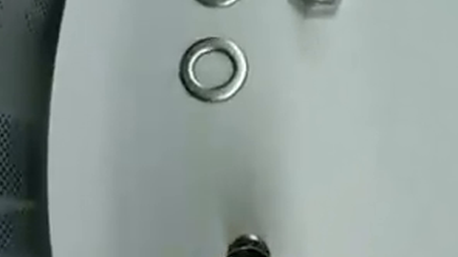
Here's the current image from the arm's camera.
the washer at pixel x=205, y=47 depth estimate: 177 millimetres
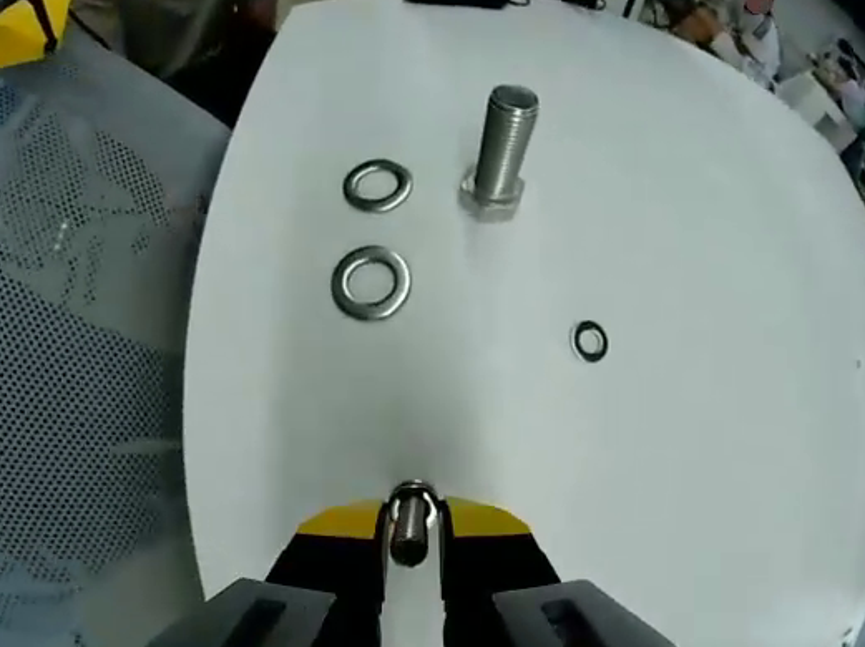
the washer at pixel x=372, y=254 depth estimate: 163 millimetres
